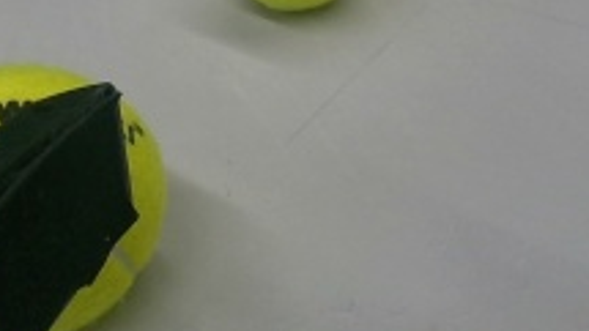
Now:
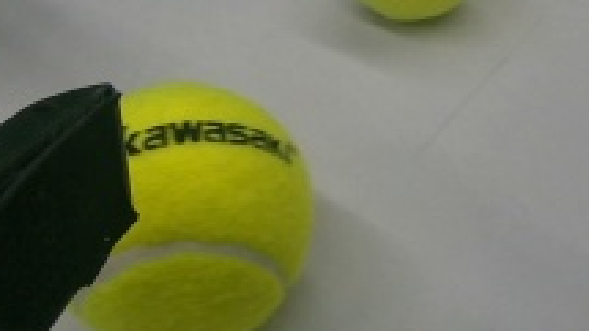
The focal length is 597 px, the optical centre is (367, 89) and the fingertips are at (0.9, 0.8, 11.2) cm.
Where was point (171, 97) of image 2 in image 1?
[0, 76]
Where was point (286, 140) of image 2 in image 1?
[130, 121]
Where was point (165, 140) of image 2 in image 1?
out of view
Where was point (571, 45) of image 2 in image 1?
[449, 32]
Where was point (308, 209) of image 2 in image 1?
[156, 191]
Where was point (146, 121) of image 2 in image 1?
out of view
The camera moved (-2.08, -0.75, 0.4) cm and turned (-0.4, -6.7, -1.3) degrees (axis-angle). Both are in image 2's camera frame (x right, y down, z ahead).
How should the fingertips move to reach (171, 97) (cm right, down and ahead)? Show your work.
Same point in image 1: (0, 76)
Lens distortion: small
With the camera's turn undone = (0, 76) rotated by (0.4, 6.7, 1.3) degrees = (90, 66)
Shift in x = 90 − 171 = -81 px
Pixels from centre = 90 − 367 = -277 px
Depth = (focal length × move right − pixels from centre × move ahead) / shift = (597 × (-2.08) − (-277) × 0.4) / (-81) = (-1241.76 − (-110.8)) / (-81) = -1130.96 / (-81) = 14.0 cm
Right of the camera = (x − centre x) × depth / focal length = (171 − 367) × 14.0 / 597 = -4.6 cm
Down from the camera = (y − centre y) × depth / focal length = (97 − 89) × 14.0 / 597 = 0.2 cm
From the fingertips = (right, down, depth) − fingertips = (-4.6, 0.2, 14.0) − (0.9, 0.8, 11.2) = (-5.5, -0.6, 2.8) cm
If I closed now, would that point be between the fingertips? no
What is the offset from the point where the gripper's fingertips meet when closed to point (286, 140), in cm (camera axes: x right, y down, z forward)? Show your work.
Same point in image 1: (130, 121)
Lens distortion: small
With the camera's turn undone = (130, 121) rotated by (0.4, 6.7, 1.3) degrees = (207, 111)
Shift in x = 207 − 286 = -79 px
Pixels from centre = 207 − 367 = -160 px
Depth = (focal length × move right − pixels from centre × move ahead) / shift = (597 × (-2.08) − (-160) × 0.4) / (-79) = (-1241.76 − (-64)) / (-79) = -1177.76 / (-79) = 14.9 cm
Right of the camera = (x − centre x) × depth / focal length = (286 − 367) × 14.9 / 597 = -2.0 cm
Down from the camera = (y − centre y) × depth / focal length = (140 − 89) × 14.9 / 597 = 1.3 cm
From the fingertips = (right, down, depth) − fingertips = (-2.0, 1.3, 14.9) − (0.9, 0.8, 11.2) = (-2.9, 0.5, 3.7) cm
If I closed now, would that point be between the fingertips? no
